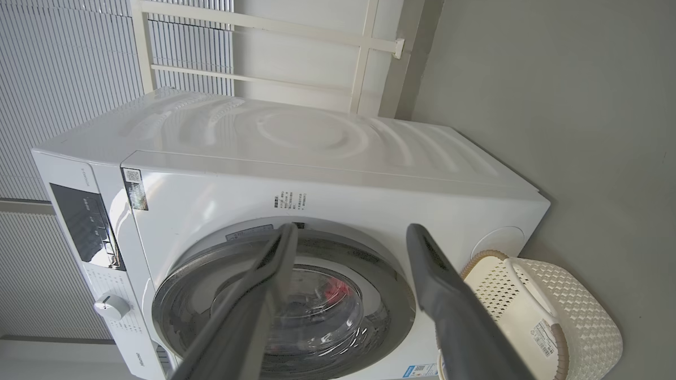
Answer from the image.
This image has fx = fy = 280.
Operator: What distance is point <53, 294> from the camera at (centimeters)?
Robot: 143 cm.
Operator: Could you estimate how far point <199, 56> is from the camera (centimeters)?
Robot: 108 cm.
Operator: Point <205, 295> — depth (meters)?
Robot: 0.48 m.
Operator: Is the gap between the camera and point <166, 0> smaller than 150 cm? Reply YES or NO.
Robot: YES.
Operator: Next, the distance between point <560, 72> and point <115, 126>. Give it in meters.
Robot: 0.79 m.
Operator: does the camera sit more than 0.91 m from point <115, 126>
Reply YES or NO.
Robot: NO.
